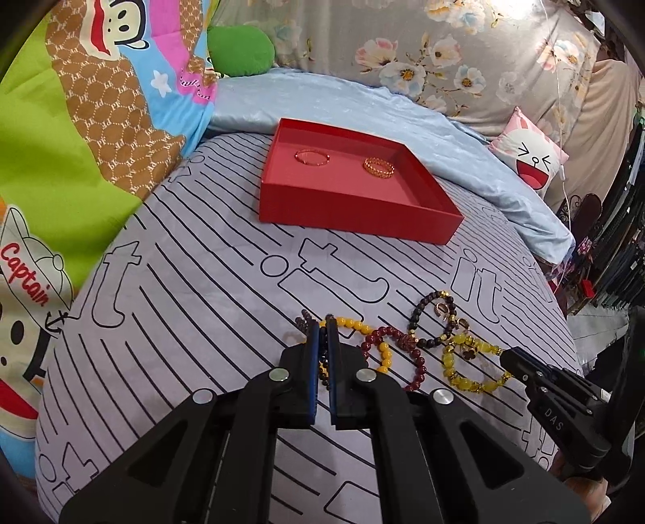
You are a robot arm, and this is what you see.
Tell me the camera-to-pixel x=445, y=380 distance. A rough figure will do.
18 centimeters
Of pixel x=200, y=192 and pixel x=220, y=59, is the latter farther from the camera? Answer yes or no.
yes
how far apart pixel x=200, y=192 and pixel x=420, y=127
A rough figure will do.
73 centimeters
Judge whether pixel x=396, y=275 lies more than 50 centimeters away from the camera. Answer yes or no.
no
